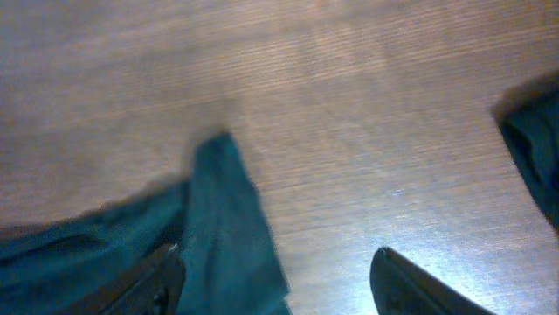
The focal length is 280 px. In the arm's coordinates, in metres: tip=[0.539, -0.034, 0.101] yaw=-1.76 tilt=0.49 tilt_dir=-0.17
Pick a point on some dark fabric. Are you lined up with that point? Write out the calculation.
Dark fabric: pixel (58, 262)
Going straight down, the gripper lands at: (278, 215)
Offset right in the image: about -0.156 m
Offset up in the image: about -0.035 m
Image right, in the arm's axes = (cos(yaw), sin(yaw)) = (cos(-1.76), sin(-1.76)) = (-0.188, -0.982)
Image up, in the arm's axes = (-sin(yaw), cos(yaw)) = (0.982, -0.188)
Move = offset right * image right + offset up * image up = -0.156 * (-0.188, -0.982) + (-0.035) * (0.982, -0.188) = (-0.005, 0.160) m
Goal = tip + move = (0.539, -0.034) + (-0.005, 0.160) = (0.534, 0.126) m
Length of the move = sqrt((-0.005)^2 + 0.160^2) = 0.160 m
Lined up (within 0.02 m)? 0.160 >= 0.02, so no
